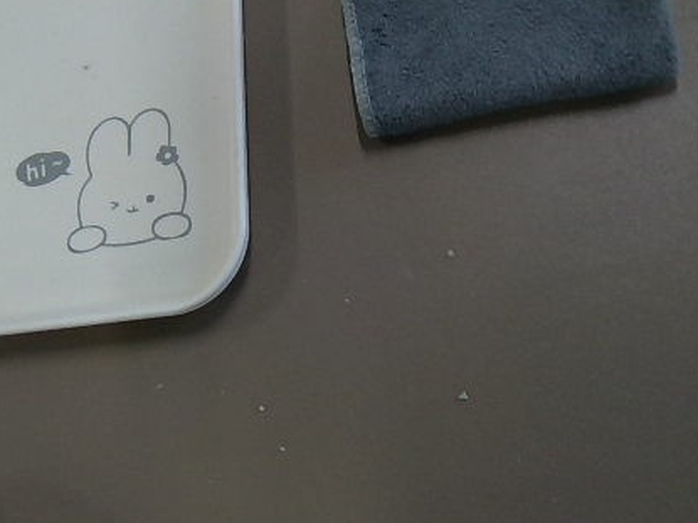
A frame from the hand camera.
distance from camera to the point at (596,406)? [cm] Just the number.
27.5
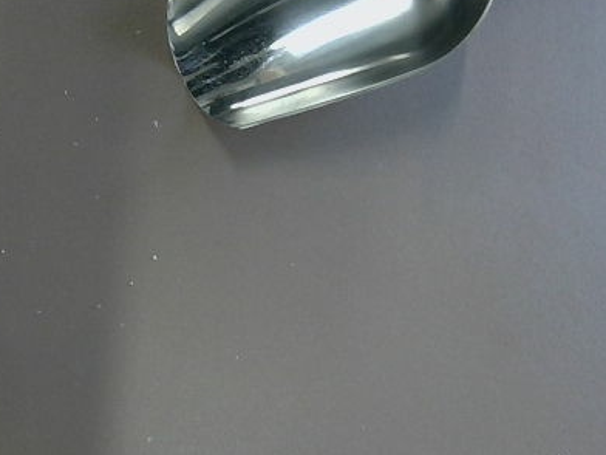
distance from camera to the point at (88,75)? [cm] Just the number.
33.0
